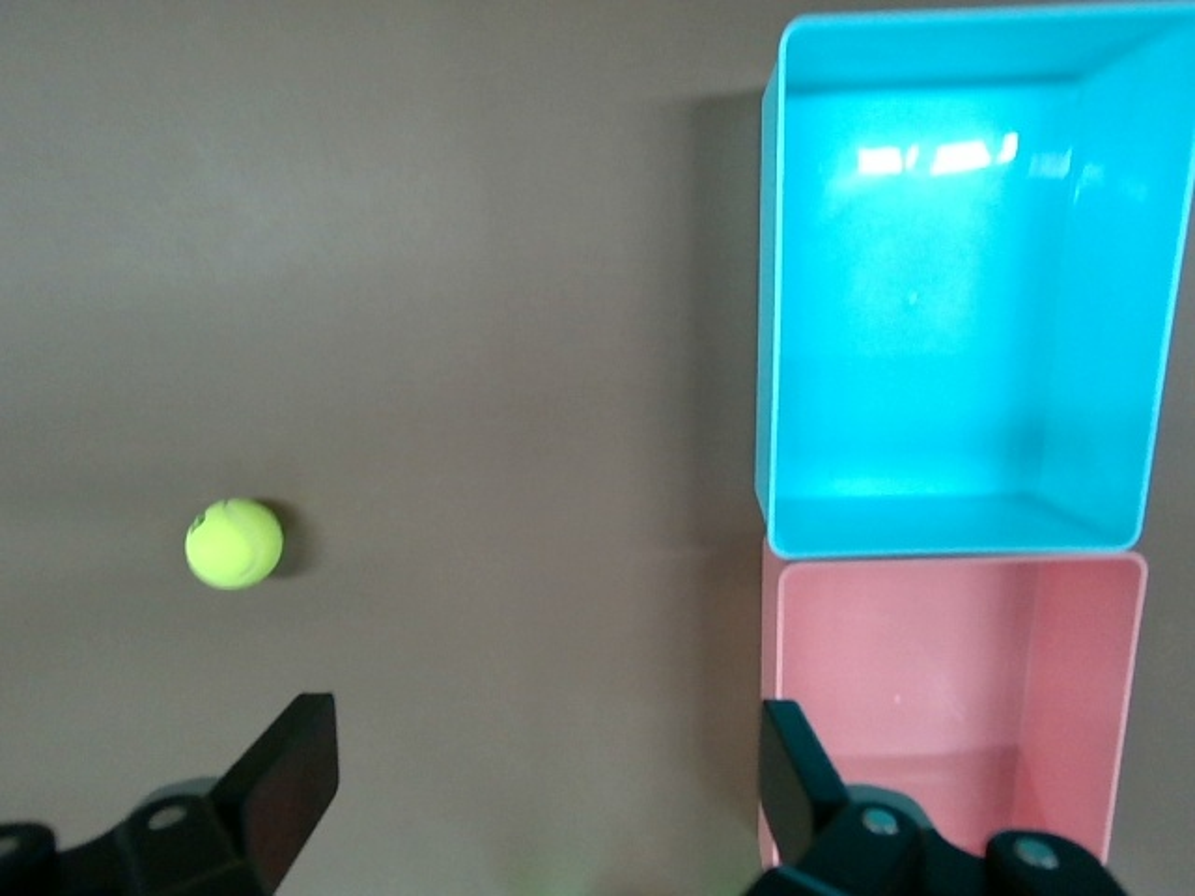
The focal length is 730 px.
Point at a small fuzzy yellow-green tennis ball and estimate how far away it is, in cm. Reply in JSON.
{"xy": [234, 540], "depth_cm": 53.2}
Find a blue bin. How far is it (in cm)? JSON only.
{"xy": [977, 168], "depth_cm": 50.9}
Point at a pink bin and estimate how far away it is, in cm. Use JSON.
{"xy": [964, 686], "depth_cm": 59.5}
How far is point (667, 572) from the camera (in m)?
0.577
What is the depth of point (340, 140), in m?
0.512
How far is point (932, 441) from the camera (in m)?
0.553
